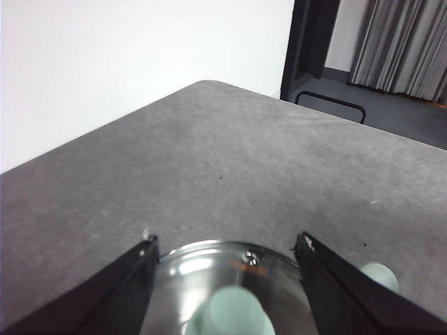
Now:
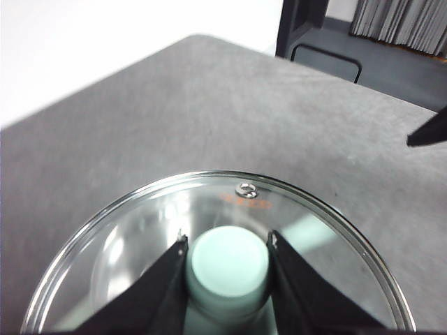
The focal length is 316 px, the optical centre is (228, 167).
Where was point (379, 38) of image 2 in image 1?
[377, 87]
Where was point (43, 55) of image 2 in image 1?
[48, 99]
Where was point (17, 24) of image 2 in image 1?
[22, 67]
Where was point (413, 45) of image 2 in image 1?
[412, 92]
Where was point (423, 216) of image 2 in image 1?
out of view
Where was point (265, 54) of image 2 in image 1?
[273, 98]
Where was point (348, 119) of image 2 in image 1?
[366, 161]
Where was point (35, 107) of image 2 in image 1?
[37, 152]
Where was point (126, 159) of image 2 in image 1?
[130, 206]
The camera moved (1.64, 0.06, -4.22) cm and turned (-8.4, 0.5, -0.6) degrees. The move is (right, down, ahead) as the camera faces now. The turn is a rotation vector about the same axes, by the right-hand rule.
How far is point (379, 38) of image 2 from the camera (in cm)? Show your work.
In image 1: (377, 87)
Lens distortion: small
With the camera's turn undone = (377, 87) rotated by (8.4, -0.5, 0.6) degrees = (382, 38)
Disparity in x = 382 − 379 = 3 px, too small to triangulate
Depth ≈ 304.9 cm
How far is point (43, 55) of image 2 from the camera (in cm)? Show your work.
In image 1: (48, 99)
Lens distortion: small
With the camera's turn undone = (48, 99) rotated by (8.4, -0.5, 0.6) degrees = (37, 46)
Disparity in y = 46 − 55 = -9 px, too small to triangulate
Depth ≈ 55.0 cm
